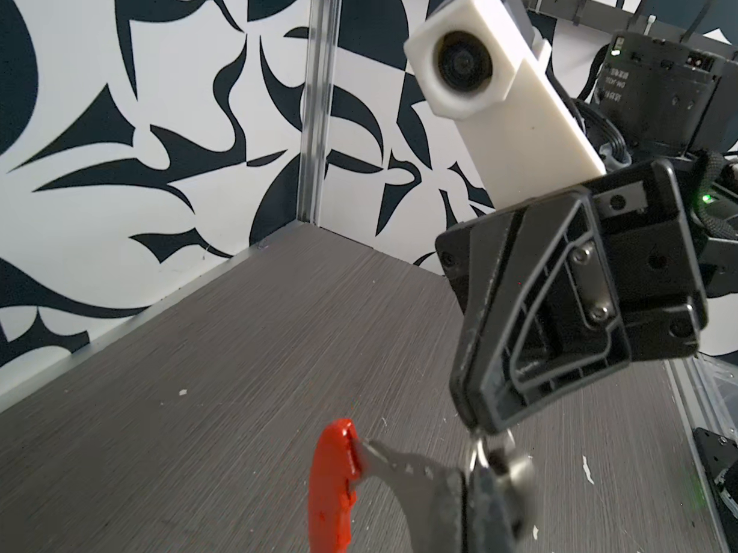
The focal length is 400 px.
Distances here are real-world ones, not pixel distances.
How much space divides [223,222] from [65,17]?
0.31 m

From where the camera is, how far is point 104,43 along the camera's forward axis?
1.491ft

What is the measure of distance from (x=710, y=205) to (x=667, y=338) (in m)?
0.11

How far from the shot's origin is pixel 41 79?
0.42 metres

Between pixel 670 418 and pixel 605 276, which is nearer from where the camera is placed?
pixel 605 276

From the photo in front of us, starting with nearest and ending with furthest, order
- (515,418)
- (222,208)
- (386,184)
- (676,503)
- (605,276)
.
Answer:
(515,418) → (605,276) → (676,503) → (222,208) → (386,184)

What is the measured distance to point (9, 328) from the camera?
476 millimetres

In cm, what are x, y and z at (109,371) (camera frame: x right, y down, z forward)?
(-26.0, 9.1, 49.9)

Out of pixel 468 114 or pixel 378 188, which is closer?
pixel 468 114

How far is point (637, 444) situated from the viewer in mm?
480

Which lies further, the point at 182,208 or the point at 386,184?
the point at 386,184

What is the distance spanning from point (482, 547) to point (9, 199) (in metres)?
0.51

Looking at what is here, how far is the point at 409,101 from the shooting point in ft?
2.31

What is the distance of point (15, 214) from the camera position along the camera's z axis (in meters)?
0.45

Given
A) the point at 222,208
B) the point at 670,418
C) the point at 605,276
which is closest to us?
the point at 605,276

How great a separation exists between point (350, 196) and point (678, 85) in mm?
704

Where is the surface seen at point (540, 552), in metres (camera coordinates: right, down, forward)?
(0.166, 0.250, 0.369)

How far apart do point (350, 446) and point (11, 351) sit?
473 mm

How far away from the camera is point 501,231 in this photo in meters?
0.14

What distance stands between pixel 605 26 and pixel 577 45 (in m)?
0.05

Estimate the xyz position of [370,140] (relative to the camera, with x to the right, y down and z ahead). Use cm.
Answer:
(1.0, -24.0, 76.7)

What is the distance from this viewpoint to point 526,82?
0.13 meters

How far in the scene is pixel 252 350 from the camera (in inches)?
21.36
